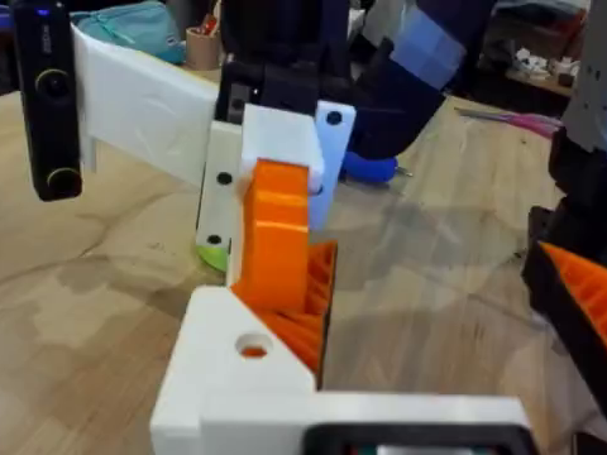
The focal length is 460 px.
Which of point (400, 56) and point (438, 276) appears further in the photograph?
point (438, 276)

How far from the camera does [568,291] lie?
141 millimetres

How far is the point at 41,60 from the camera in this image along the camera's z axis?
253 millimetres

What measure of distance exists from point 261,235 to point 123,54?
163mm

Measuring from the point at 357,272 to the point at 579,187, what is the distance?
20.6cm

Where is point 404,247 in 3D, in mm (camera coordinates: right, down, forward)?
(105, 20, 476)

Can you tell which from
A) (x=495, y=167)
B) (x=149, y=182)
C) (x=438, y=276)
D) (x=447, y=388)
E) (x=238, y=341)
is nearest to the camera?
(x=238, y=341)

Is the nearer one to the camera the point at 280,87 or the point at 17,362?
the point at 280,87

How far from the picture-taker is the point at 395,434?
7.8 cm

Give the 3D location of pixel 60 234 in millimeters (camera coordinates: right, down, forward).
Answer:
(-216, 6, 413)

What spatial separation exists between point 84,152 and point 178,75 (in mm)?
93

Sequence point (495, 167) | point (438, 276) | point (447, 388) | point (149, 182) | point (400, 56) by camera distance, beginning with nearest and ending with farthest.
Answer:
point (400, 56), point (447, 388), point (438, 276), point (149, 182), point (495, 167)

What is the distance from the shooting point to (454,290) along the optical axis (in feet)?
1.417

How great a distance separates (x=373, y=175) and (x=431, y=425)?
19.30 inches

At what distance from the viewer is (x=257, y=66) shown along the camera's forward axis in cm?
21.6

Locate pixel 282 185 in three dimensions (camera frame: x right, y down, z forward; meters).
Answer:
(-0.007, -0.015, 0.160)

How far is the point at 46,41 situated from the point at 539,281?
26.6cm

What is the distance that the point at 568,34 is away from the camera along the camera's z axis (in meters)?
1.679

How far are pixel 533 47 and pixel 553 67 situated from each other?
11.0cm

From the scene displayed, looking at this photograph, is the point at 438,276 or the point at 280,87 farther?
the point at 438,276

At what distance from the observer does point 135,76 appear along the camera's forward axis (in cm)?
24.4

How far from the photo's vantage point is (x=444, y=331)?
1.262 feet

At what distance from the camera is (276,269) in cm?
13.8
